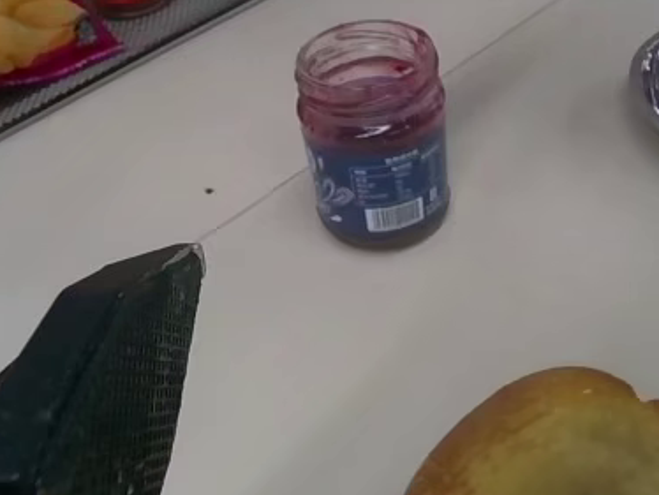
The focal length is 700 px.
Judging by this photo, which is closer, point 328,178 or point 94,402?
point 94,402

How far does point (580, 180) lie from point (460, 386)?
0.399ft

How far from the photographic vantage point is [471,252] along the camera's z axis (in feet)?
0.947

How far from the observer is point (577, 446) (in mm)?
200

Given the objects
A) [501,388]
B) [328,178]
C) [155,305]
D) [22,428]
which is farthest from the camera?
[328,178]

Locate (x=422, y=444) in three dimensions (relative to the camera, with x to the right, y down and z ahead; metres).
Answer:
(0.031, 0.065, 0.232)

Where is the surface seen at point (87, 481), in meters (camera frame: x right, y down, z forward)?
(-0.022, 0.022, 0.068)

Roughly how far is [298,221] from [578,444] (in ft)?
0.527

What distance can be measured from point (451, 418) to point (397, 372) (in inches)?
1.06

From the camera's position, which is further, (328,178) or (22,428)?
(328,178)

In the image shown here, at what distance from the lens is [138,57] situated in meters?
0.438

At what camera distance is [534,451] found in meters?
0.201

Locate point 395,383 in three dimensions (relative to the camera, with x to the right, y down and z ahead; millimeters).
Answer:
(24, 48, 250)

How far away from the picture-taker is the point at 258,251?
30.8 centimetres

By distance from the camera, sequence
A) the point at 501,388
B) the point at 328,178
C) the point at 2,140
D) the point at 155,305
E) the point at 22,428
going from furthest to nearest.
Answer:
1. the point at 2,140
2. the point at 328,178
3. the point at 501,388
4. the point at 155,305
5. the point at 22,428

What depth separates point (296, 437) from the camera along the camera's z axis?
24.1cm

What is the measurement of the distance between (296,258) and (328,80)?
0.082 meters

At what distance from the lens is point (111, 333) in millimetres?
73

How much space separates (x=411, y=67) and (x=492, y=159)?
0.096m

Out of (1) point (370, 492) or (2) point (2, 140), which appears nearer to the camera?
(1) point (370, 492)

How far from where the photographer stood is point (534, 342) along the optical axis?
9.94 inches

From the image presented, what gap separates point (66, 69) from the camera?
43.2cm

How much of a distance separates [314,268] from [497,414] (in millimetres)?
109
